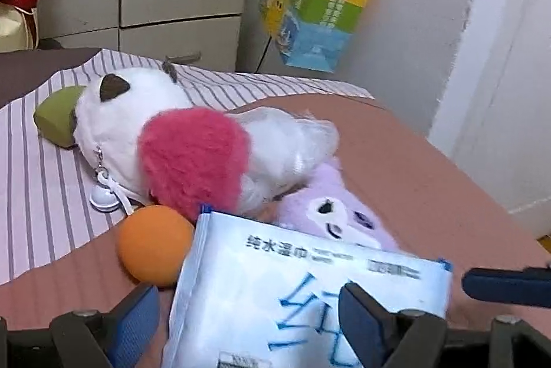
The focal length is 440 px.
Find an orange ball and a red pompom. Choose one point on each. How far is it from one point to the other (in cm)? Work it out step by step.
Orange ball: pixel (153, 242), depth ≈ 20.3 cm
Red pompom: pixel (191, 149), depth ≈ 21.2 cm
Offset across the image ≈ 4.7 cm
Depth offset = 21.2 − 20.3 = 0.9 cm
Total distance = √(offset across the image² + depth offset²) = √(4.7² + 0.9²) = 4.8 cm
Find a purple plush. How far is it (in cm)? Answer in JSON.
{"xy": [335, 220], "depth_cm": 22.7}
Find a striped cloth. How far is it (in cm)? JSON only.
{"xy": [20, 189], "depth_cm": 26.4}
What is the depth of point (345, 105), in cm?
43.2
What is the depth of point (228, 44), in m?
1.16
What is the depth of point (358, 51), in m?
0.80
